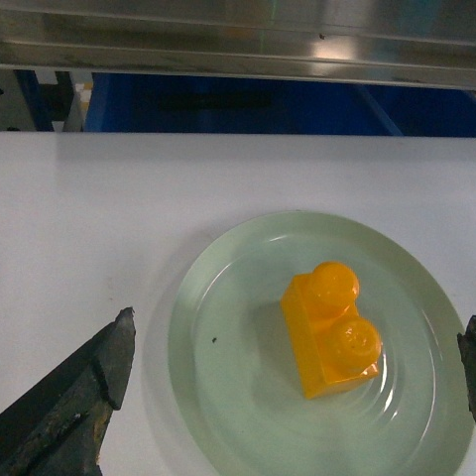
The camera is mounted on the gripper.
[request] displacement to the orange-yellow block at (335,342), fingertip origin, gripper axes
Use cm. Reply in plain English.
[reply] Expressed in the hand's own frame, the displacement to the orange-yellow block at (335,342) is 2.8 centimetres right, 7.0 centimetres down and 7.0 centimetres forward.
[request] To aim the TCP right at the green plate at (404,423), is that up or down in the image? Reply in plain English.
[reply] The gripper, to aim squarely at the green plate at (404,423), must move in the image down.
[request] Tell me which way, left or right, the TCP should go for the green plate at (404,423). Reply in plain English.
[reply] Relative to my fingers, the green plate at (404,423) is on my right.
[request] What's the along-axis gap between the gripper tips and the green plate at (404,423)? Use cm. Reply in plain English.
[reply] Along the tool axis, the green plate at (404,423) sits beyond the tool tip by 6.9 centimetres.
